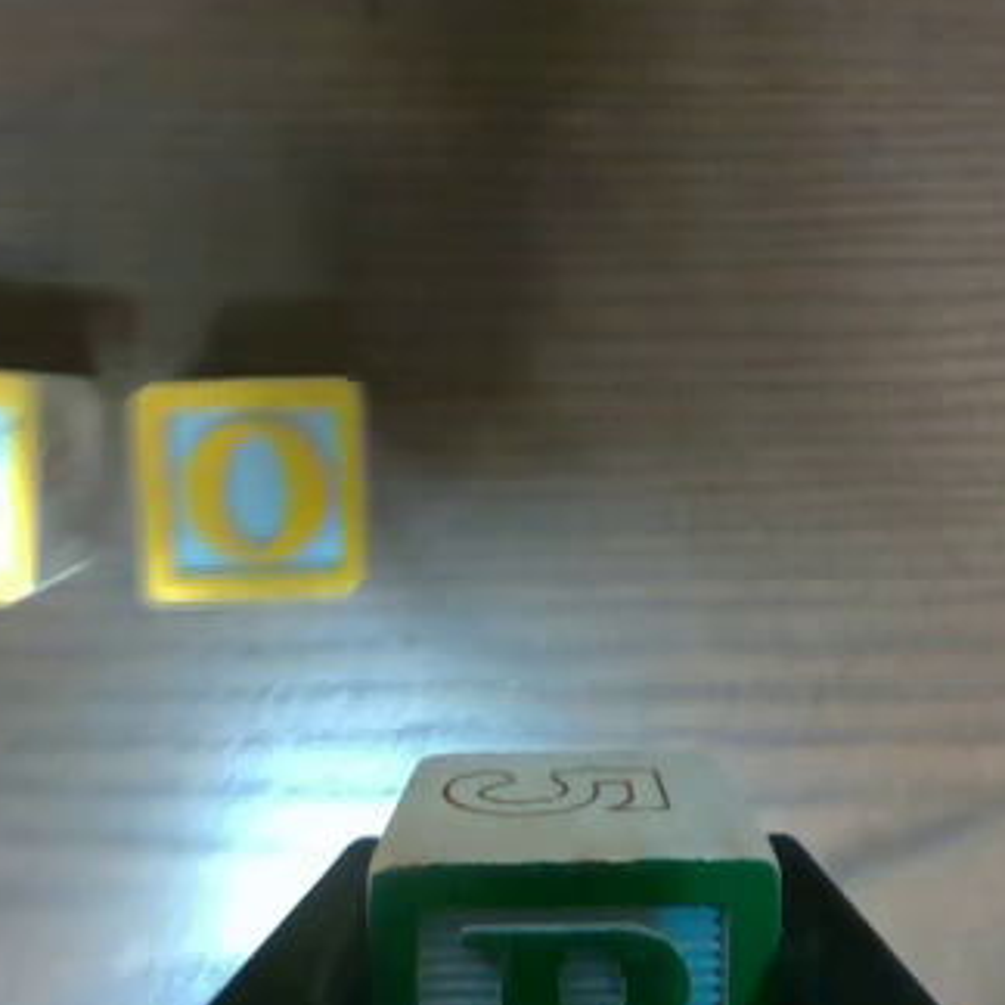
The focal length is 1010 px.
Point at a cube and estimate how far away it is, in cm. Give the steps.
Pixel: (578, 870)
Endpoints: (370, 927), (777, 927)
Apparent size = 777 - 370 = 407 px
Actual size ≈ 3.0 cm
Distance from the camera = focal length · actual size / apparent size = 1010 · 3.0 / 407 = 7.4 cm
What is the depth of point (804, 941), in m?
0.074
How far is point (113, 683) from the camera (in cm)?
16.6
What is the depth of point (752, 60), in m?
0.167
